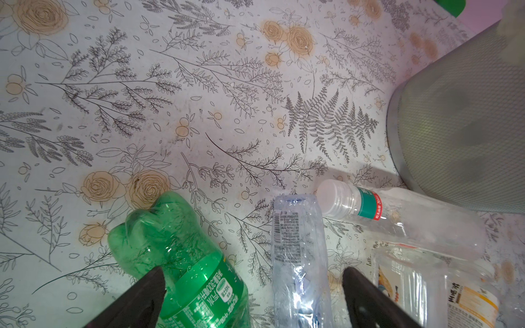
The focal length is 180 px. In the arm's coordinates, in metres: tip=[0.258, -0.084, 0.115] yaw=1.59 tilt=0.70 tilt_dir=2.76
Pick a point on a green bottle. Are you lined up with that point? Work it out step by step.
Green bottle: pixel (175, 249)
Going straight down, the gripper lands at: (225, 238)
Offset right in the image ≈ -0.043 m
Offset up in the image ≈ 0.002 m
Image right, in the arm's axes = (cos(yaw), sin(yaw)) = (cos(1.59), sin(1.59)) = (-0.019, 1.000)
Image up, in the arm's axes = (-sin(yaw), cos(yaw)) = (-1.000, -0.019)
Move = offset right × image right + offset up × image up = -0.043 × (-0.019, 1.000) + 0.002 × (-1.000, -0.019) = (-0.001, -0.043) m
Target = tip + move = (0.258, -0.084) + (-0.001, -0.043) = (0.257, -0.127) m
Length of the move = √((-0.001)² + (-0.043)²) = 0.043 m
Lined up (within 0.02 m)? 0.043 ≥ 0.02, so no
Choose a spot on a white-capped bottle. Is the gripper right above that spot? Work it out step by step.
White-capped bottle: pixel (398, 216)
Going straight down, the gripper lands at: (225, 238)
Offset right in the image ≈ 0.178 m
Offset up in the image ≈ 0.021 m
Image right, in the arm's axes = (cos(yaw), sin(yaw)) = (cos(1.59), sin(1.59)) = (-0.019, 1.000)
Image up, in the arm's axes = (-sin(yaw), cos(yaw)) = (-1.000, -0.019)
Move = offset right × image right + offset up × image up = 0.178 × (-0.019, 1.000) + 0.021 × (-1.000, -0.019) = (-0.024, 0.178) m
Target = tip + move = (0.258, -0.084) + (-0.024, 0.178) = (0.234, 0.094) m
Length of the move = √((-0.024)² + 0.178²) = 0.180 m
Lined up (within 0.02 m)? 0.180 ≥ 0.02, so no
